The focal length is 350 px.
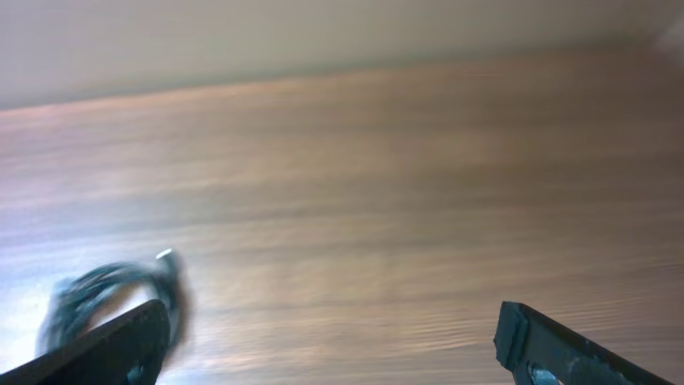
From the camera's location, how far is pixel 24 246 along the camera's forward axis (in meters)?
0.392

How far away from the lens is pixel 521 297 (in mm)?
334

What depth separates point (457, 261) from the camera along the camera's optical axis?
357 mm

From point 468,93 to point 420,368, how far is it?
1.181 feet

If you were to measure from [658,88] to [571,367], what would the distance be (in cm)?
58.8

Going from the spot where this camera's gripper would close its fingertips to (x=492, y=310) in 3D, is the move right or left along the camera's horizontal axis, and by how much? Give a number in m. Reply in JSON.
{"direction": "right", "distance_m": 0.147}

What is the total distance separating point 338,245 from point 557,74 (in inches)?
16.02

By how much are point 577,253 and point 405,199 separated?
184 mm

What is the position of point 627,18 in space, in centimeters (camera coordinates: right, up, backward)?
(42.5, 25.4, -50.5)

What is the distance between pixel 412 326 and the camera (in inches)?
12.83

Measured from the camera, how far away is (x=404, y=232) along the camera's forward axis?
1.239 ft

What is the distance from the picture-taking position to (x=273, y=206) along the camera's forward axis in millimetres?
402

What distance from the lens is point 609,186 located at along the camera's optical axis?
15.50 inches

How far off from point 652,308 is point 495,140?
0.753ft

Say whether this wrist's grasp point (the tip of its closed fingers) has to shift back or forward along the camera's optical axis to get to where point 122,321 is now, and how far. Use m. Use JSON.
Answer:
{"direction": "back", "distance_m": 0.019}

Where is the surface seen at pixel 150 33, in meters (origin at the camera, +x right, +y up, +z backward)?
(-0.249, 0.209, -0.454)

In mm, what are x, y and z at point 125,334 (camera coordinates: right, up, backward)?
(-47, -31, -75)

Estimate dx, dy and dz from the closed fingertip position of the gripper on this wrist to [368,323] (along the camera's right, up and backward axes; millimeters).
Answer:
(29, -91, -235)

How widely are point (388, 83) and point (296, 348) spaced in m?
0.367

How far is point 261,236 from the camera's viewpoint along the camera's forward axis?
0.383 meters

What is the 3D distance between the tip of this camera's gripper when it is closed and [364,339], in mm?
251

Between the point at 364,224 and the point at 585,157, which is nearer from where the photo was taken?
the point at 364,224

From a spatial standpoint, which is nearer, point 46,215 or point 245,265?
point 245,265

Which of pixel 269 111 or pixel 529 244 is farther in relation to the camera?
pixel 269 111

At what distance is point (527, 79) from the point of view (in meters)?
0.491
